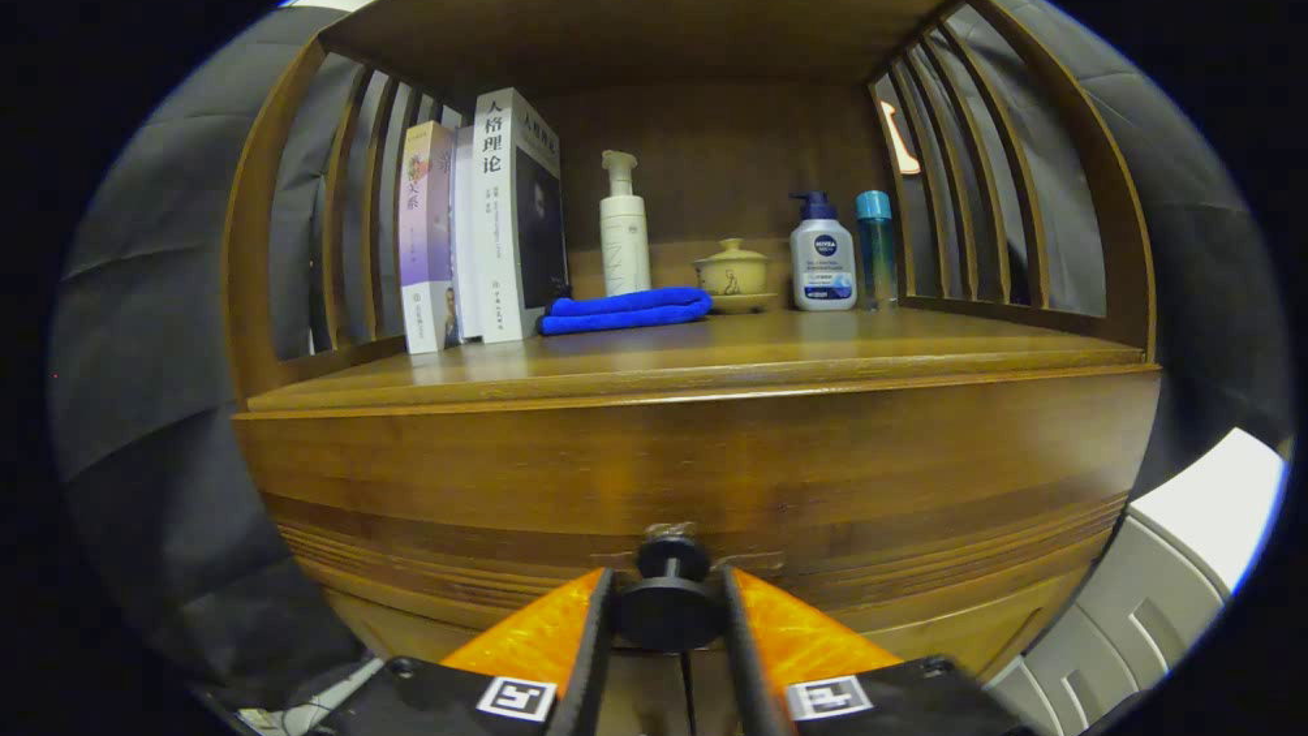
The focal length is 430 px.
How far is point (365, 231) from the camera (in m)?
0.270
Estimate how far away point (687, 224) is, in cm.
44.9
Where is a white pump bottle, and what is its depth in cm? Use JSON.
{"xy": [619, 207], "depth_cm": 35.2}
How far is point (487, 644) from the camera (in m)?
0.085
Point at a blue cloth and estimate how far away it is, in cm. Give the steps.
Pixel: (671, 305)
Edges: (541, 319), (710, 301)
Size in the image = √((710 - 541)² + (319 - 301)²) = 170 px
True size ≈ 13.3 cm
Depth = focal length × true size / size in the image = 430 × 13.3 / 170 = 33.6 cm
